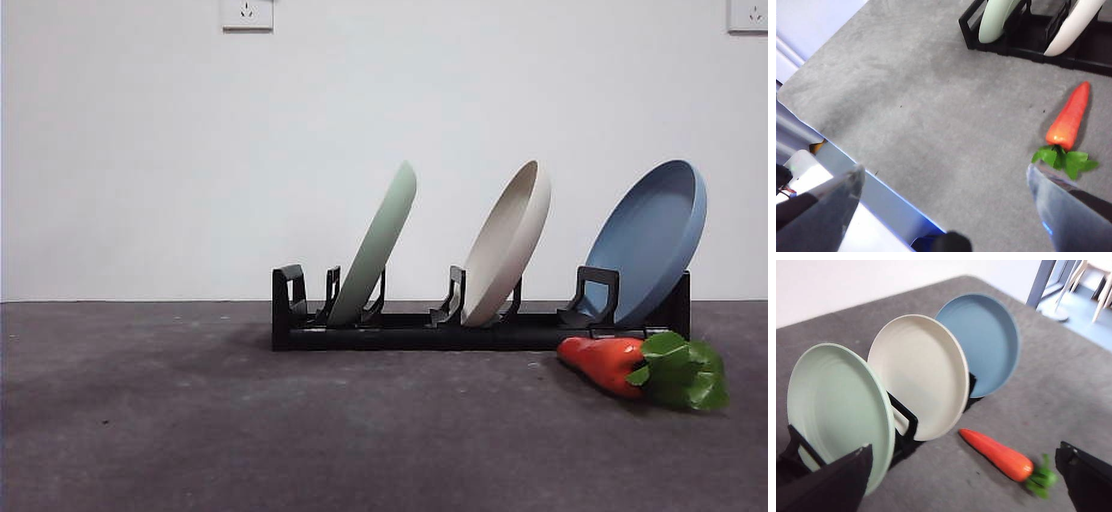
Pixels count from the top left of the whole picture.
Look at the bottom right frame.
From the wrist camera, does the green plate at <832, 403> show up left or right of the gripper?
left
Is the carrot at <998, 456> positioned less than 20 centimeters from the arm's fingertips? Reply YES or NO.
NO
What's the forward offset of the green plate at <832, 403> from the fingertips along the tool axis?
0.25 meters
